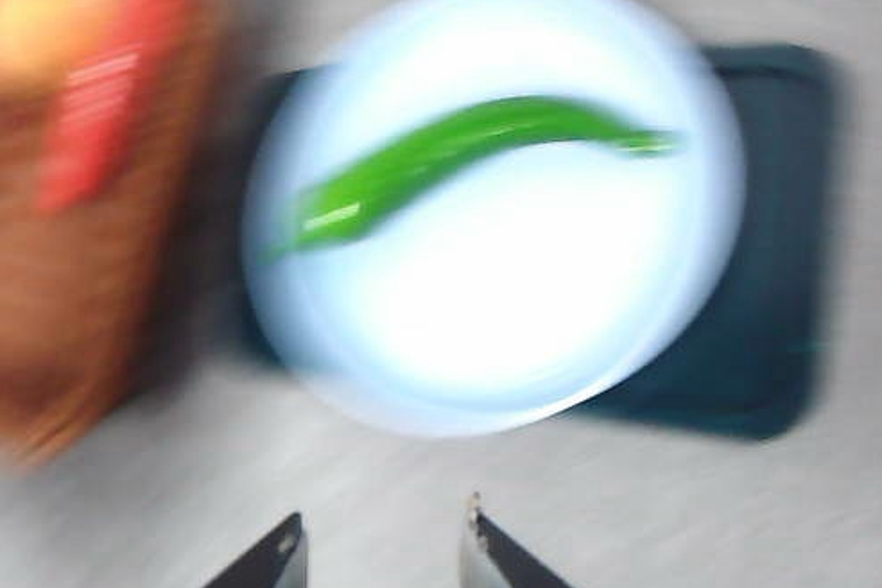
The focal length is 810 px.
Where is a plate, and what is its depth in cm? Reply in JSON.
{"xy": [536, 276], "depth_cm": 34.7}
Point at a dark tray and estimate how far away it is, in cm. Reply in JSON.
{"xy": [735, 375], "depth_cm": 31.3}
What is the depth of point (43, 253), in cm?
45.7
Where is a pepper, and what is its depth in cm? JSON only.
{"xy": [337, 210], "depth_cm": 36.0}
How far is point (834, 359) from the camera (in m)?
0.303
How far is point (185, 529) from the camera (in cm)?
40.0
